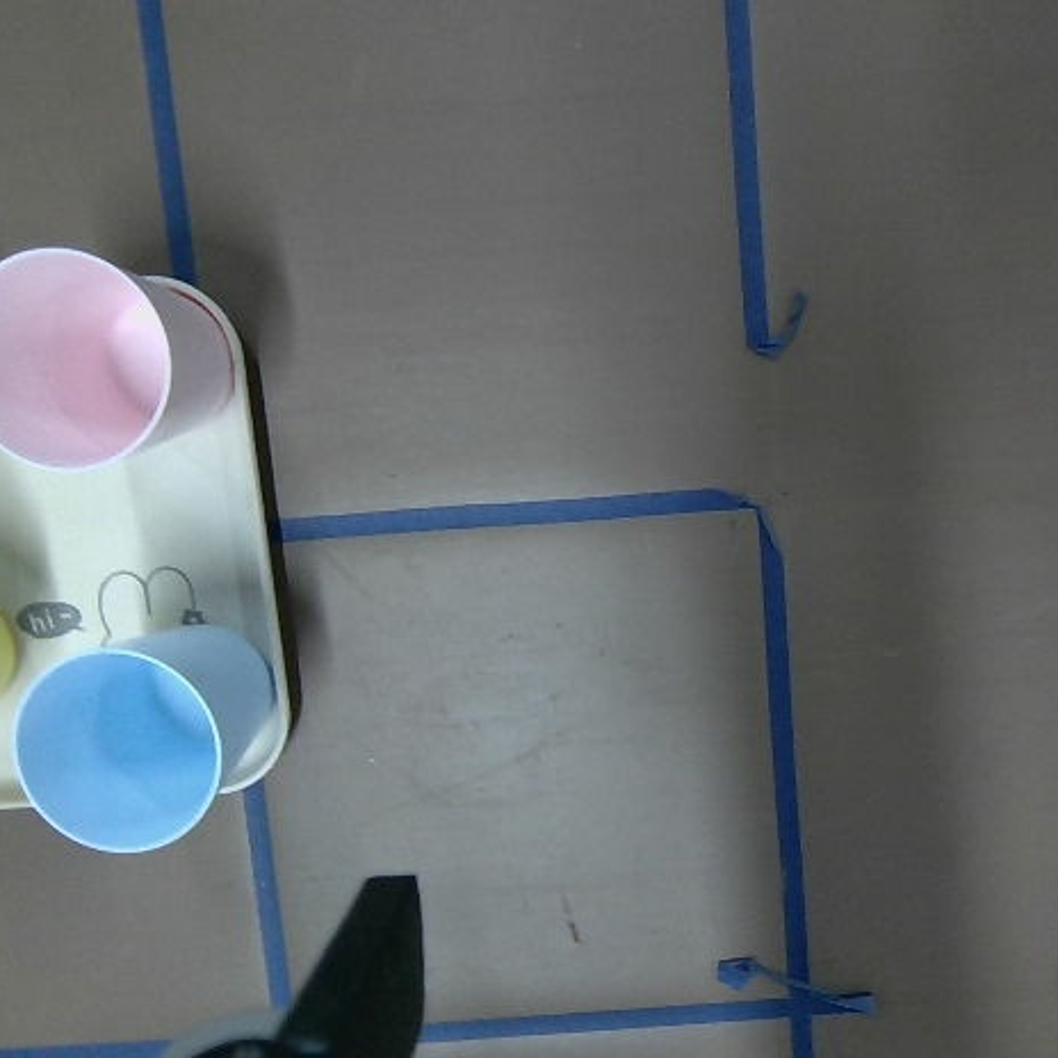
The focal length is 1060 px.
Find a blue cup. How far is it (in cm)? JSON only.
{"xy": [131, 733], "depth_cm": 44.6}
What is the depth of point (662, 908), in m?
0.488
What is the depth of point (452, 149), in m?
0.440
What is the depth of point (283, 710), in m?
0.463
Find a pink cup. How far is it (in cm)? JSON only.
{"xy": [85, 363], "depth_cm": 43.6}
